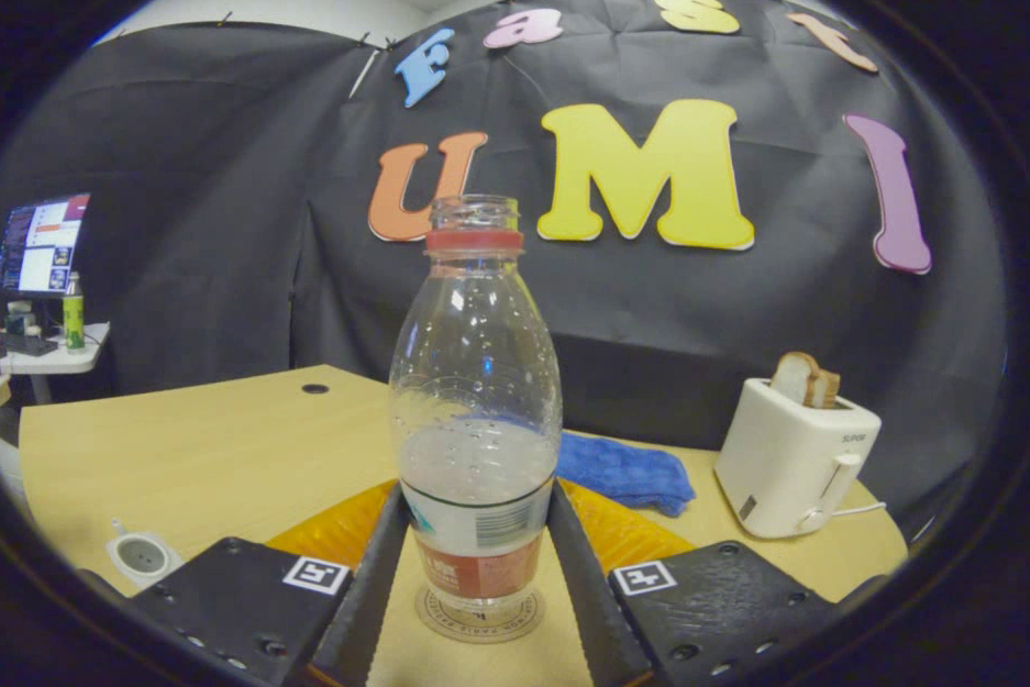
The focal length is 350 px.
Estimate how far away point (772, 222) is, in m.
0.368
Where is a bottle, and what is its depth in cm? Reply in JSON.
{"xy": [473, 381], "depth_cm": 9.9}
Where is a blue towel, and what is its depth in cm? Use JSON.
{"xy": [634, 475], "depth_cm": 37.6}
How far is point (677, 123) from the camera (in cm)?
44.5
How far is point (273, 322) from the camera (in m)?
1.013
